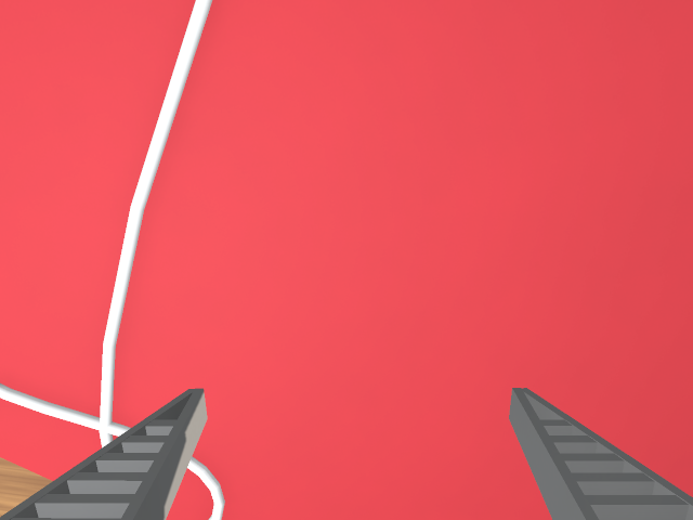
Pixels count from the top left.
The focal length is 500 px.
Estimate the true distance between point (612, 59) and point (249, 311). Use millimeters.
I get 171 mm.
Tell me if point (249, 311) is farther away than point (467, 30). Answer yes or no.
Yes
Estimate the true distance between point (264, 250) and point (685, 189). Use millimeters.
Around 169 mm, point to point.
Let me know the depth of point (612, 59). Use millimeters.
Looks like 181 mm.
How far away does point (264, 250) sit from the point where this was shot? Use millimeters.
Looks like 207 mm.
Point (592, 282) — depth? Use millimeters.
That's 209 mm.
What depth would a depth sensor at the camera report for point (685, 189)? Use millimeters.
196 mm, roughly.
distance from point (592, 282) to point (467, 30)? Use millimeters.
Somewhere around 113 mm.
